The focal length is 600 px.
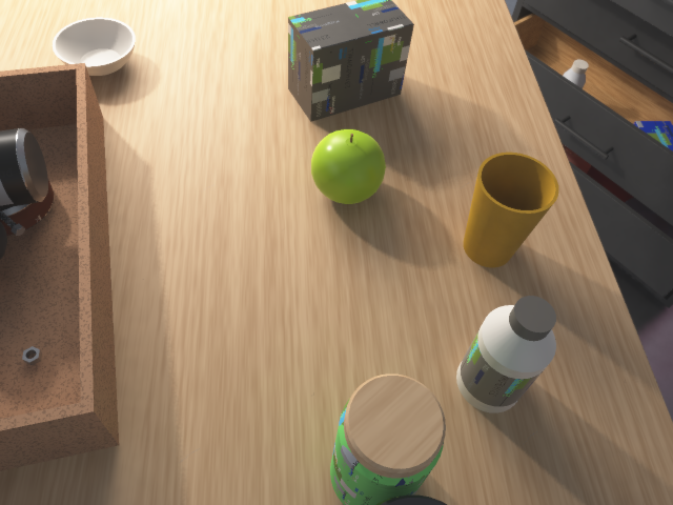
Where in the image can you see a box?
(347,56)

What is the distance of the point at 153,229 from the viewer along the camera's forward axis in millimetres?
592

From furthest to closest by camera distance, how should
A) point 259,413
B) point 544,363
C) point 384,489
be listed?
point 259,413
point 544,363
point 384,489

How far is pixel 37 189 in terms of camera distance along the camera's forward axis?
1.707ft

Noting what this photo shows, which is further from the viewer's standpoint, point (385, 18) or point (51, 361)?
point (385, 18)

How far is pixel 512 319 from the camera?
42.7cm

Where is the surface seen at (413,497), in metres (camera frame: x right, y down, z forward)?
(0.047, 0.149, 0.364)

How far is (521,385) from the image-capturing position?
458mm

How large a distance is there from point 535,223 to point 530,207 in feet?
0.137

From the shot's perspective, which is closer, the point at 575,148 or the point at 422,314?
the point at 422,314

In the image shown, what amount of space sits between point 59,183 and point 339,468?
41.6 cm

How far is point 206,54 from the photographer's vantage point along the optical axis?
75.4cm

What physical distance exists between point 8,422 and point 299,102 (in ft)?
1.501

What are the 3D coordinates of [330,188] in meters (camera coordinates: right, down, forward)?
(-0.006, -0.063, 0.588)

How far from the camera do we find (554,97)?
1.216 m

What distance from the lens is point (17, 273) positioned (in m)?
0.551

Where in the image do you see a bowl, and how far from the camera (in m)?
(96,44), 0.739 m

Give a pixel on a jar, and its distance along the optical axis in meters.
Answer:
(386, 440), 0.362 meters

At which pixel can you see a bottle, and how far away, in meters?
(508, 355), 0.436 meters

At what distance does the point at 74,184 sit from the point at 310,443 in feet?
1.185

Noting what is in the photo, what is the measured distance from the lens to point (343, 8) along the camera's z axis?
0.659m
